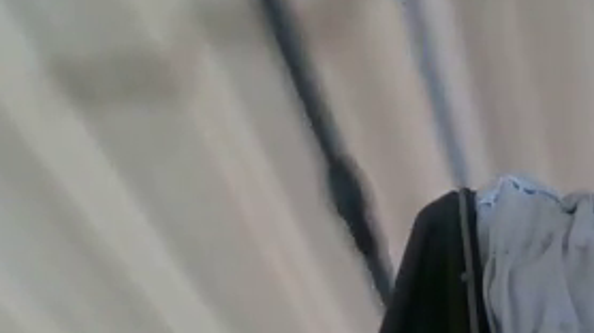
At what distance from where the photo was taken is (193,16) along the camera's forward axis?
780 millimetres

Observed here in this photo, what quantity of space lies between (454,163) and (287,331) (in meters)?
0.430

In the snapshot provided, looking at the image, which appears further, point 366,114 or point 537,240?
point 366,114

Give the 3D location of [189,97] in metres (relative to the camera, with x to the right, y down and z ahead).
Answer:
(-0.119, -0.079, 0.879)

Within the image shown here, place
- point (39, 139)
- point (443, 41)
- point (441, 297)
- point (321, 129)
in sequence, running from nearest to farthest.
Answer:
point (441, 297)
point (321, 129)
point (443, 41)
point (39, 139)

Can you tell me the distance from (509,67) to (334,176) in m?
0.389

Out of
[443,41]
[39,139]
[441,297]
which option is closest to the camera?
[441,297]

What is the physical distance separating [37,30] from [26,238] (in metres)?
0.317

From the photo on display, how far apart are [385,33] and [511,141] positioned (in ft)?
0.810

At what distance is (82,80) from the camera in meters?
0.835

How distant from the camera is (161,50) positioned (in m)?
0.850

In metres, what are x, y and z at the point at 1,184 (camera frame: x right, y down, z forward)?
(-0.354, 0.026, 0.954)

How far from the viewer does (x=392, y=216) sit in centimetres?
100.5

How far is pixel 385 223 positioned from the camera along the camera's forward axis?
3.337ft

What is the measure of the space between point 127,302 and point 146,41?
17.15 inches

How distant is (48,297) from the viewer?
105.0 cm

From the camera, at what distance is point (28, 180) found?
3.154 ft

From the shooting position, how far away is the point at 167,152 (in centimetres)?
91.2

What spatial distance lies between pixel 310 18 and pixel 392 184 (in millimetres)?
253

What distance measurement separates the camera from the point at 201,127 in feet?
2.969

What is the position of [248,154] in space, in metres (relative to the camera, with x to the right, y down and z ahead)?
(-0.053, -0.013, 0.885)

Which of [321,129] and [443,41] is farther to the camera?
[443,41]
